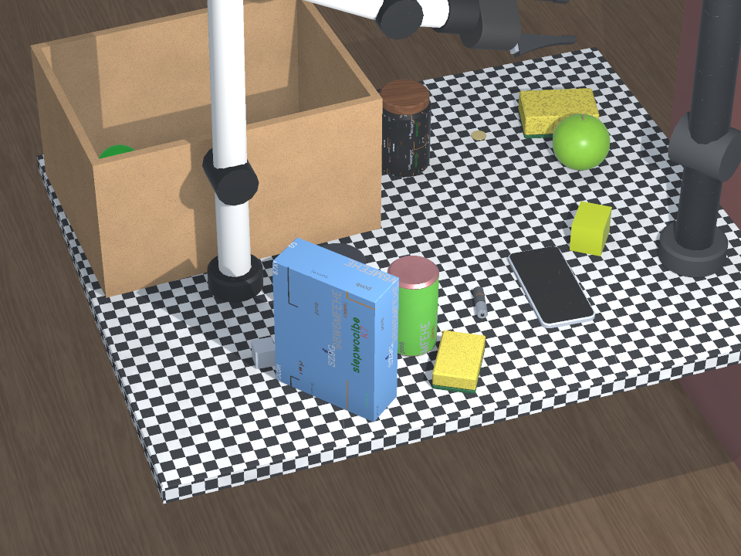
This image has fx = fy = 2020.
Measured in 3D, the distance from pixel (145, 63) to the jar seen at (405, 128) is 0.4m.
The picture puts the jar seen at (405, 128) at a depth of 2.9m.
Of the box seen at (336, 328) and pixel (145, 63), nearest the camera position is the box seen at (336, 328).
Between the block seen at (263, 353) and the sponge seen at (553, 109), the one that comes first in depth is the block.
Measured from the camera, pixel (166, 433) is 2.5m away.
